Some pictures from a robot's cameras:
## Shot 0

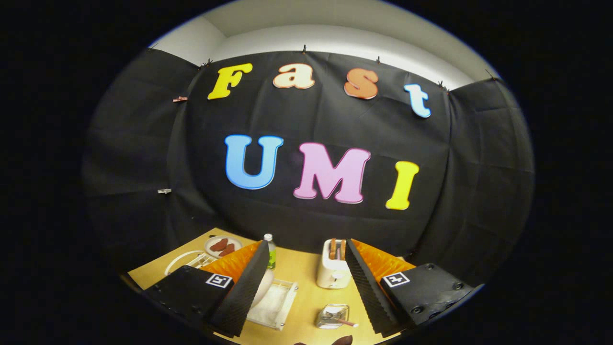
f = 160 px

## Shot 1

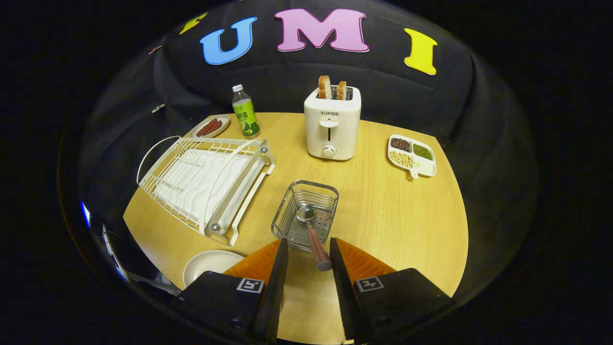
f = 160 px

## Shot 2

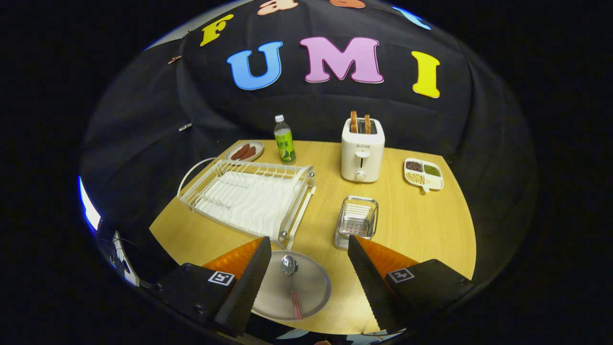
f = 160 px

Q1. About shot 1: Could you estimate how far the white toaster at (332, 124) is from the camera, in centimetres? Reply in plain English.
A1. The white toaster at (332, 124) sits 28.6 centimetres from the camera.

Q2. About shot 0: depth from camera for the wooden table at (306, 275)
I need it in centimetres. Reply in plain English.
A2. In camera coordinates, the wooden table at (306, 275) has a depth of 52.5 centimetres.

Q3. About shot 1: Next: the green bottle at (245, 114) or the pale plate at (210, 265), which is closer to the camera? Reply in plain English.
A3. Comparing how far the green bottle at (245, 114) and the pale plate at (210, 265) are from the camera, the nearer is the pale plate.

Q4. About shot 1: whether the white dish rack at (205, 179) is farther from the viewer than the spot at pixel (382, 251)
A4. Yes.

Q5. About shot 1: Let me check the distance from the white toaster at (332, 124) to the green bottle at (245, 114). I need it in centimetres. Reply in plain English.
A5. The distance from the white toaster at (332, 124) to the green bottle at (245, 114) is 27.3 centimetres.

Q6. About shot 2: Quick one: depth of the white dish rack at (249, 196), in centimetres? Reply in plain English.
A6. The range from the camera to the white dish rack at (249, 196) is 46.2 centimetres.

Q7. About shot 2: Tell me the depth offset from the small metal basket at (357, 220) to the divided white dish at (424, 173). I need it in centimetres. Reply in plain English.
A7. The depth gap between the small metal basket at (357, 220) and the farther divided white dish at (424, 173) is 7.7 centimetres.

